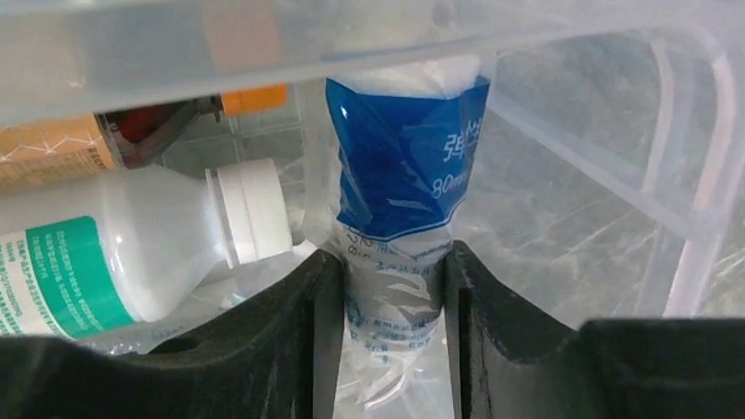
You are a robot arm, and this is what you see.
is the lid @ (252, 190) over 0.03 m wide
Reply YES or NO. NO.
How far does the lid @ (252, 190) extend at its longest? Around 0.03 m.
